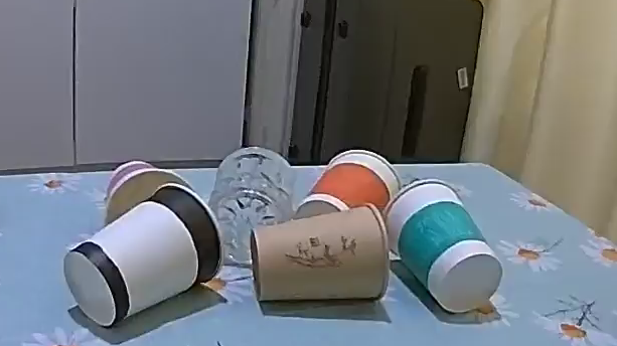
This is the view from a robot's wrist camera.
Input: From the camera's view, the space between the black-banded white paper cup @ (164, 245) and the tan cup @ (337, 254) lies on which side of the black-banded white paper cup @ (164, 245), right or left?
[a] left [b] right
Output: b
Input: Which way, left or right, would the black-banded white paper cup @ (164, 245) travel in the picture if someone kicked it straight away from the tan cup @ (337, 254)?
[a] left [b] right
Output: a
